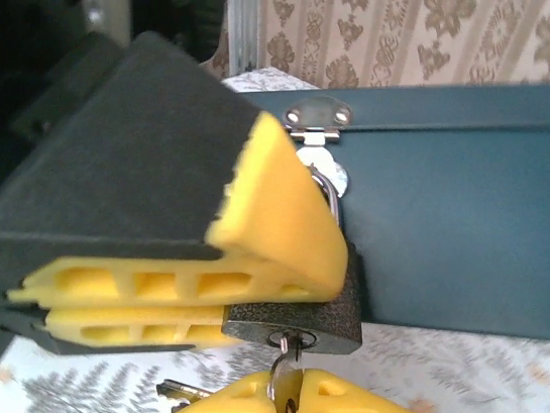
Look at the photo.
How far to the left or right of where the gripper is pointing is the box at column 470, row 203?
1: right 2 inches 2: left 2 inches
1: right 2 inches
